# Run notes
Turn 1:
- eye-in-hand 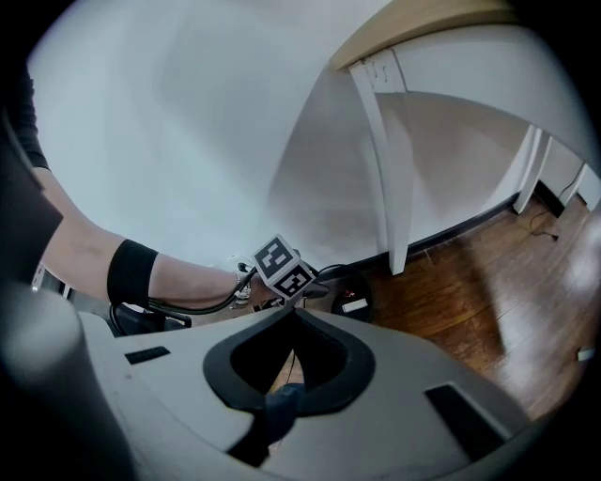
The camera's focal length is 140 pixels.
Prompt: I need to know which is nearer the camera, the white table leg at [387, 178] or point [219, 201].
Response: the white table leg at [387, 178]

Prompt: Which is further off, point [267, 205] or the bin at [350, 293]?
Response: the bin at [350, 293]

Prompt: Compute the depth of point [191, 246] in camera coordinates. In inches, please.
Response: approximately 19.7 inches

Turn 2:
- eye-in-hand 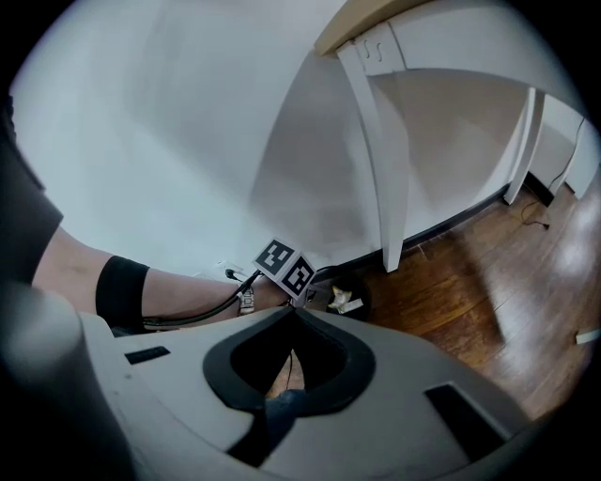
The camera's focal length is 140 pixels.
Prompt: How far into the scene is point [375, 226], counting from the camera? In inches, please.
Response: approximately 17.6 inches

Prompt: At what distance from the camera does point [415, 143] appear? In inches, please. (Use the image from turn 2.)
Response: approximately 9.1 inches

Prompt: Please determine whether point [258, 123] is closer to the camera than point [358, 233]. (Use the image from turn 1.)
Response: yes

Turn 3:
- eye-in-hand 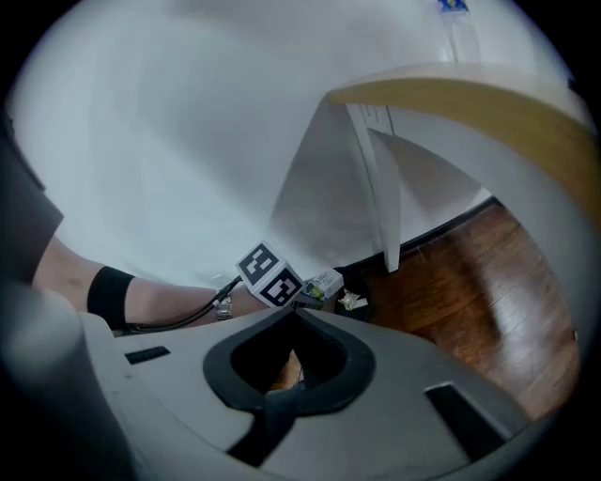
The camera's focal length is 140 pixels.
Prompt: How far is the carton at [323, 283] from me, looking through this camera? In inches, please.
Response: approximately 13.4 inches

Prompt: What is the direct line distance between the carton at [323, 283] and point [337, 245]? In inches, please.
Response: approximately 9.7 inches

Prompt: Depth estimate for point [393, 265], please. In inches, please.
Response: approximately 23.0 inches

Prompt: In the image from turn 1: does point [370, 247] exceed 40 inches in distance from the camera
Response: no

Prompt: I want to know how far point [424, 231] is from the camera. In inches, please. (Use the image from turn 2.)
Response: approximately 19.9 inches

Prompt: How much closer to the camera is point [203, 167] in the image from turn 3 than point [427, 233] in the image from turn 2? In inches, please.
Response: 9.1 inches

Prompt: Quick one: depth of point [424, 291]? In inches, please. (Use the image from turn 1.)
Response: approximately 18.8 inches

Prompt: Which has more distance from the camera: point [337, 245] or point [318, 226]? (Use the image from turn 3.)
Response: point [337, 245]

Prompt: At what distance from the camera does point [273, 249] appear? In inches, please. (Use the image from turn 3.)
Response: approximately 8.5 inches

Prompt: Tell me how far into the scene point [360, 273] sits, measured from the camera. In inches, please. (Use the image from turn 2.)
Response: approximately 25.4 inches

